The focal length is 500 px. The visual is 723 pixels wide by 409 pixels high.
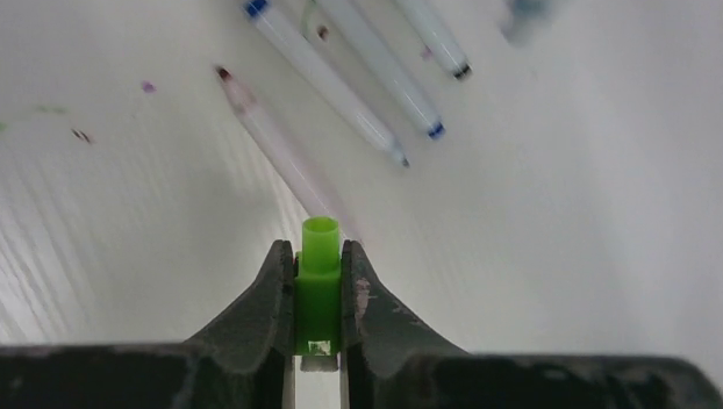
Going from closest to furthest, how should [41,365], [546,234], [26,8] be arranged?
1. [41,365]
2. [26,8]
3. [546,234]

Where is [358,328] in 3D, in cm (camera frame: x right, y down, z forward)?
(-0.1, 2.1, 8.4)

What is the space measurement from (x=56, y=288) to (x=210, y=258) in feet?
0.169

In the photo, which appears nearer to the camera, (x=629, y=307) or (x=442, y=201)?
(x=442, y=201)

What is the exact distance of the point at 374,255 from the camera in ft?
0.677

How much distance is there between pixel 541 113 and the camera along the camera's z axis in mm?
228

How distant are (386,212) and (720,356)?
24.0cm

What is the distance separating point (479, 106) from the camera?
0.215 metres

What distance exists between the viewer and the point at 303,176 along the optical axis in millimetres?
189

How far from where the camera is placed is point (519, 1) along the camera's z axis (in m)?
0.215

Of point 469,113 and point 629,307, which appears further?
point 629,307

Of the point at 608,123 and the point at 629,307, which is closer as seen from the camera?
the point at 608,123

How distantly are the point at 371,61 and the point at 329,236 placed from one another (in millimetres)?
89

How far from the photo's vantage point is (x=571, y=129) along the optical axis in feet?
0.777

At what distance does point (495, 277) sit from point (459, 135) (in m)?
0.068

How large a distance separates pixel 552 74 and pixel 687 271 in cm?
14.3

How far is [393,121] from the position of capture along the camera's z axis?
0.198m

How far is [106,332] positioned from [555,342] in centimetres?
20.3

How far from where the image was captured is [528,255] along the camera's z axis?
0.783 ft

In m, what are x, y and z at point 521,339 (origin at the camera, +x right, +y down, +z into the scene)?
(0.075, 0.064, 0.245)

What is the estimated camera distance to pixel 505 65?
217 millimetres

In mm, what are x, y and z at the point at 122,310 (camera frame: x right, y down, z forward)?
(-84, 37, 171)

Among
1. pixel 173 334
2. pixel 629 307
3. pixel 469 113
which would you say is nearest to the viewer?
pixel 173 334
